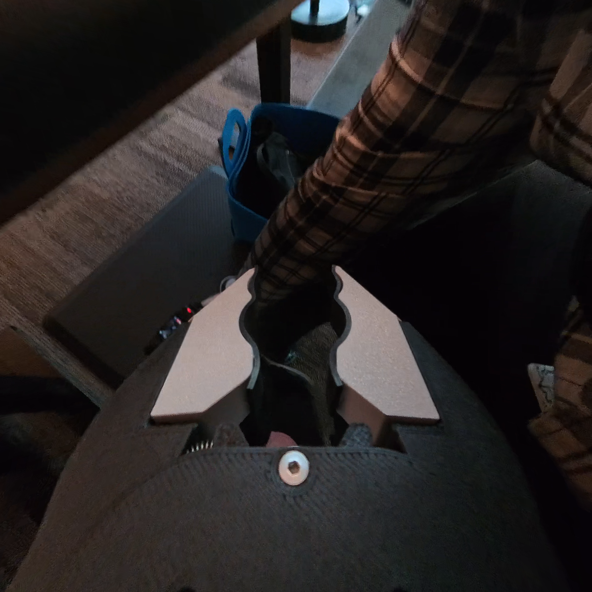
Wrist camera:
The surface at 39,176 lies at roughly 8.9 centimeters from the camera.
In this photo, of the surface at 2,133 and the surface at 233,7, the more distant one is the surface at 233,7.
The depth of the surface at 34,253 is 85.4 centimeters.
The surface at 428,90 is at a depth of 15.7 centimeters.
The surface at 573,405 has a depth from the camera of 14.5 centimeters.
